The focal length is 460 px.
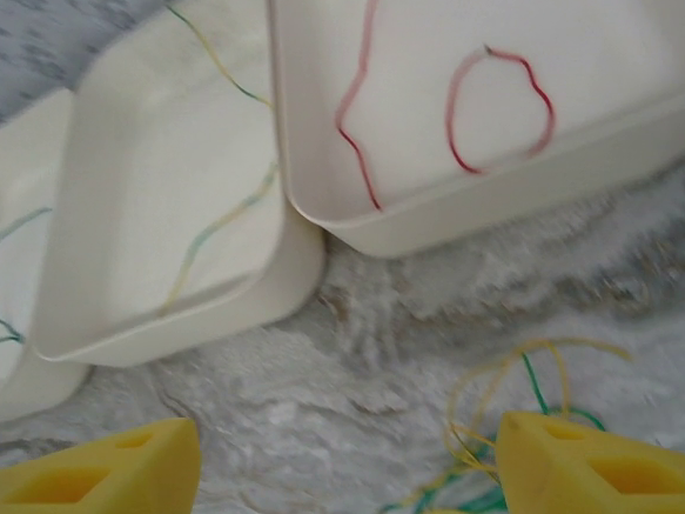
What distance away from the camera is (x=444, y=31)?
15.42 inches

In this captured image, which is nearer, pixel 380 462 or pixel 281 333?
pixel 380 462

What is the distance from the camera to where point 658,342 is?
0.792 feet

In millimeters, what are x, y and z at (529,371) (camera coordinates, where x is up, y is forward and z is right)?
(-66, 265, 109)

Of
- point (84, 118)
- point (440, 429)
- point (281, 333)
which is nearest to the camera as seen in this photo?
point (440, 429)

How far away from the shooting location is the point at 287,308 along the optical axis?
33.3 centimetres

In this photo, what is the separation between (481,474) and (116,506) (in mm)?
238

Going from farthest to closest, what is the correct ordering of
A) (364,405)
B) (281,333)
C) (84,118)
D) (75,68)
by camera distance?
1. (75,68)
2. (84,118)
3. (281,333)
4. (364,405)

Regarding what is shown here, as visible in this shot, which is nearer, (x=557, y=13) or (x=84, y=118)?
(x=557, y=13)

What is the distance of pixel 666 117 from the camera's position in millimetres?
216

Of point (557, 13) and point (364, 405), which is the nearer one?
point (364, 405)

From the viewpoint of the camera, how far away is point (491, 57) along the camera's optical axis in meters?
0.358

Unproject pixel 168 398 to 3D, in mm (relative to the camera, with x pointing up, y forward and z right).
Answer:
(-118, 381, -146)

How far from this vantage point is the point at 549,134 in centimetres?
31.2

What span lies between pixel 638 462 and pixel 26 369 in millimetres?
435

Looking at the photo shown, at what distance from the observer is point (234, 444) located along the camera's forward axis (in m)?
0.335

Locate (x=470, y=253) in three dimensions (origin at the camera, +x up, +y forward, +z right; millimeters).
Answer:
(2, 309, 86)

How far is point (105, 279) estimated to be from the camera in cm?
45.3

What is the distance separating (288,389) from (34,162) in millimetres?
522

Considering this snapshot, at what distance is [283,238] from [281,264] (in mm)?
17

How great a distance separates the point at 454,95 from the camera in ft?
1.183

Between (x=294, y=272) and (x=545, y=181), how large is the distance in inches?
6.47

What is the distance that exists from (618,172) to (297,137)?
0.683 feet
